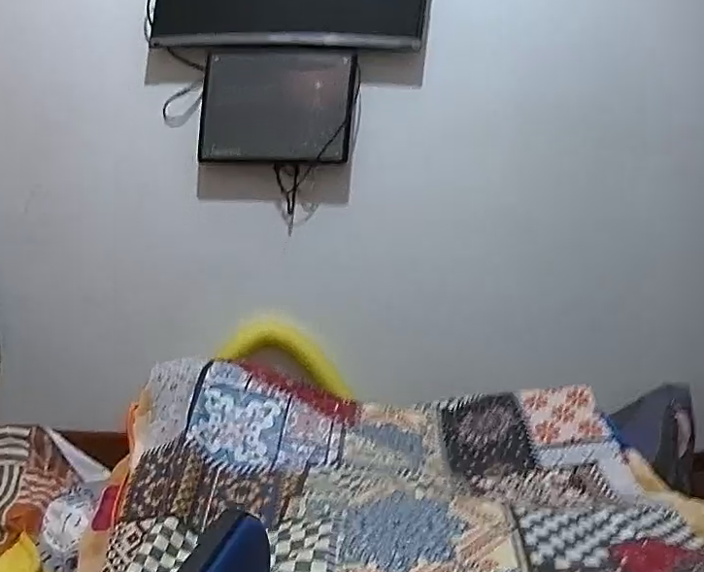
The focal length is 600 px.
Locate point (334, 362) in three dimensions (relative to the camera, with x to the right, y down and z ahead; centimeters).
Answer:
(-5.1, 21.1, 167.0)

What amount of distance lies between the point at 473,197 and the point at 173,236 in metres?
0.831

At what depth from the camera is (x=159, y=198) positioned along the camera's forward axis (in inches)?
62.44

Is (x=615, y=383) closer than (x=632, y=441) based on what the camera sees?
No

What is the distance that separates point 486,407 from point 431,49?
1.011m

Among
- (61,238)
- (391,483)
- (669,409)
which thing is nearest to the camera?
(391,483)

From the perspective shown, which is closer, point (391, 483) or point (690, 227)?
point (391, 483)

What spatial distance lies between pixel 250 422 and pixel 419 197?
954 mm

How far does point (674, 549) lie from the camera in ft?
1.618

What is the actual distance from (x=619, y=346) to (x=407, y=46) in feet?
3.543

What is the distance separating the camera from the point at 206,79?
146.6cm

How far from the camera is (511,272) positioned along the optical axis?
163.7 centimetres

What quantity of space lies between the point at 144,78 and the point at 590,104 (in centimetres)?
125.9

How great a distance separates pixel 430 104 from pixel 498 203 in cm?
33.4

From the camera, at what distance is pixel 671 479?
140.4 cm

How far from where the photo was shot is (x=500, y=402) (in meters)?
0.996

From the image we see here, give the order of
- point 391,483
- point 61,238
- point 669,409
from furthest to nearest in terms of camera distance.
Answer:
point 61,238, point 669,409, point 391,483

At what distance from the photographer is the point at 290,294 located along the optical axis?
1.637 meters

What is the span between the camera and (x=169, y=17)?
4.705 ft

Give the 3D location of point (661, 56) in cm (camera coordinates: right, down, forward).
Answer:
(87.9, -72.1, 153.1)

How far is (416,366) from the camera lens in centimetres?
167.7

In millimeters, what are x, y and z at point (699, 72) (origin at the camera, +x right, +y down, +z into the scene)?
(1020, -698, 1537)
